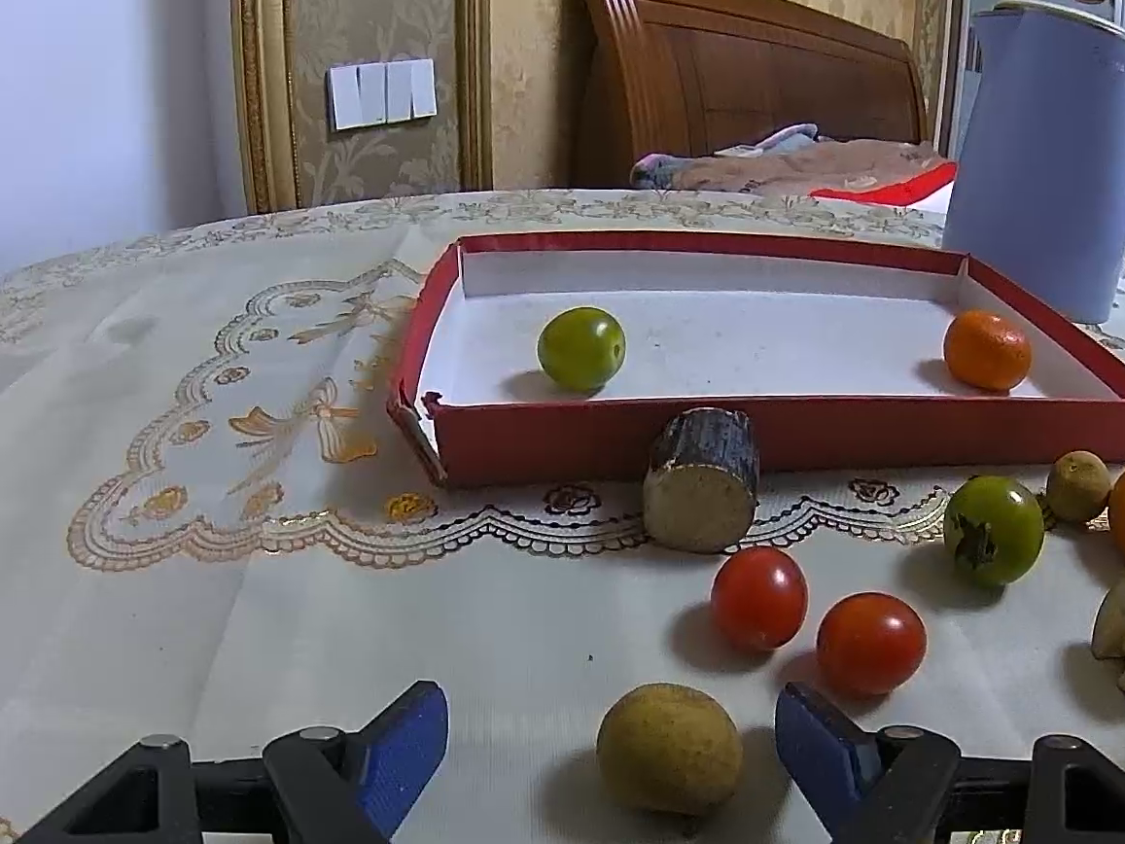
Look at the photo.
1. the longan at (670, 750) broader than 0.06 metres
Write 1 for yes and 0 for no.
0
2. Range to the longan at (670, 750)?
around 13.7 centimetres
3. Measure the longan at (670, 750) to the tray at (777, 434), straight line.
around 13.3 centimetres
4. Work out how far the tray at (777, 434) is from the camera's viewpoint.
around 23.9 centimetres
